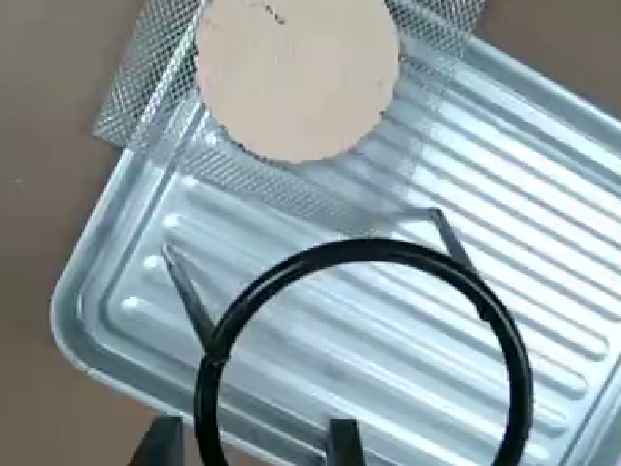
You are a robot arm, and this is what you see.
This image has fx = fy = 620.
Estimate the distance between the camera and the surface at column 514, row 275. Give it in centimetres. 27.6
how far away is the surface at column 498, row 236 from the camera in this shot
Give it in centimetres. 27.4
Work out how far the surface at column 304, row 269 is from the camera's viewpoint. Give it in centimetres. 16.3
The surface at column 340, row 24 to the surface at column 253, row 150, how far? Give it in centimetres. 6.2
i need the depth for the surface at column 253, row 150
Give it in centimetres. 25.3
